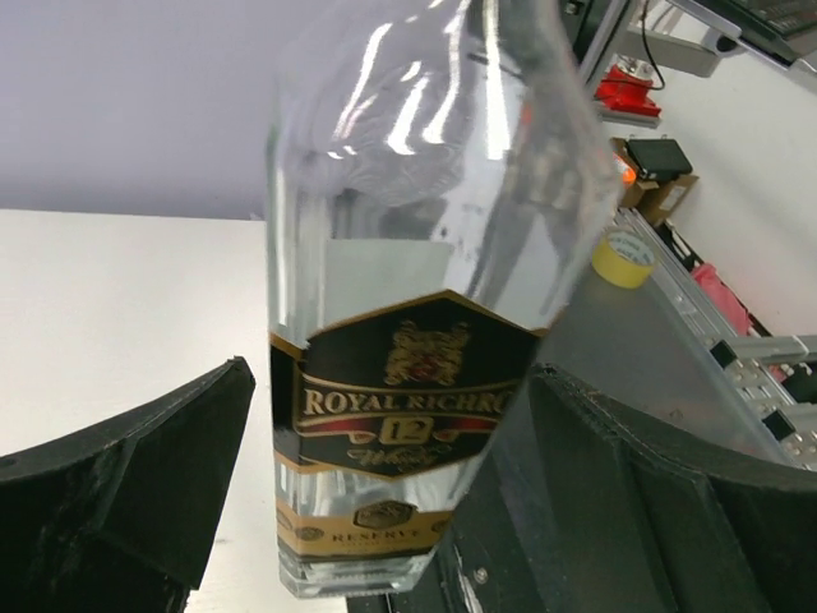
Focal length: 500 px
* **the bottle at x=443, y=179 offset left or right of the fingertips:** 12mm right.
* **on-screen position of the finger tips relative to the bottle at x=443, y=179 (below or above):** Below.
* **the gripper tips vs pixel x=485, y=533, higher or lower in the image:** Higher.
